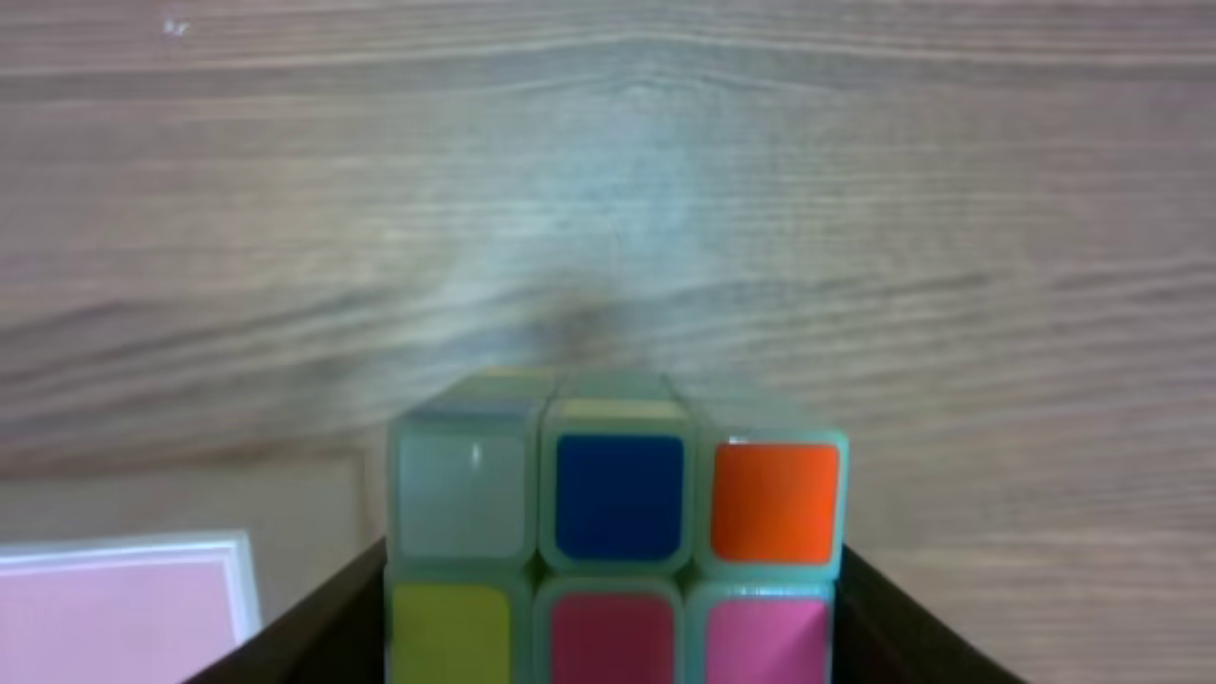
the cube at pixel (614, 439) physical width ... 1.7 cm.
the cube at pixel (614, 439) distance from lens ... 7.1 cm.
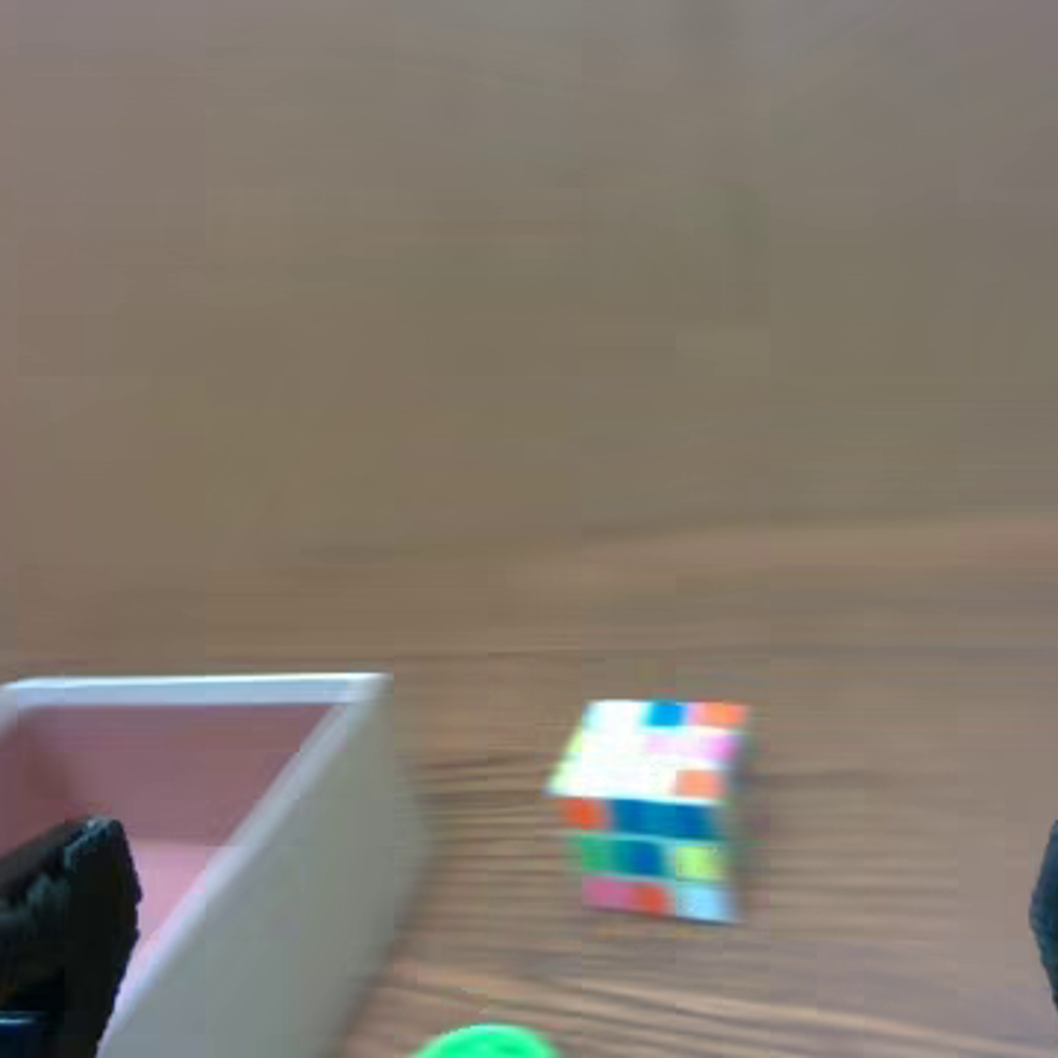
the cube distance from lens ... 33.3 cm.
